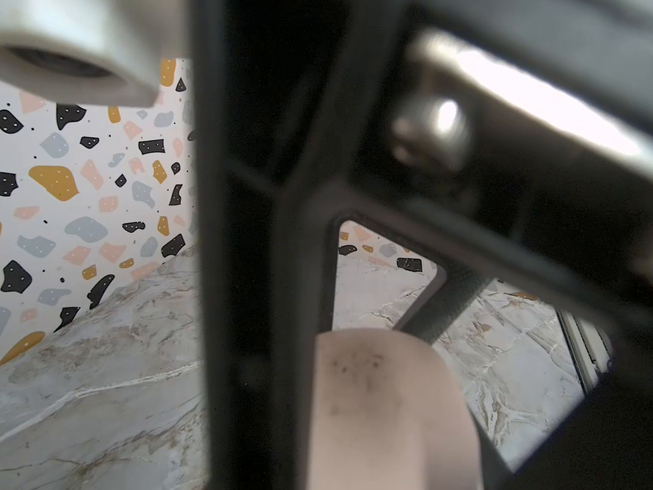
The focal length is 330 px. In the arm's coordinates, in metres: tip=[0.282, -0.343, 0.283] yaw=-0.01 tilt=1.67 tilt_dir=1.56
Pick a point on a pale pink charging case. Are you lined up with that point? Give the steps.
Pale pink charging case: pixel (384, 411)
Spot straight below the gripper: below the picture
Error right in the picture ≈ 0.005 m
Error up in the picture ≈ -0.018 m (as if seen from straight overhead; perspective puts the point's pixel above the landing spot)
Picture right, in the arm's axes = (cos(yaw), sin(yaw)) = (cos(-0.01), sin(-0.01)) = (1.000, -0.010)
Picture up, in the arm's axes = (-sin(yaw), cos(yaw)) = (0.010, 1.000)
Move = error right · picture right + error up · picture up = 0.005 · (1.000, -0.010) + (-0.018) · (0.010, 1.000) = (0.005, -0.018) m
New position = tip + move = (0.282, -0.343) + (0.005, -0.018) = (0.287, -0.361) m
Length of the move = √(0.005² + (-0.018)²) = 0.019 m
Lined up (within 0.02 m)? 0.019 < 0.02, so yes
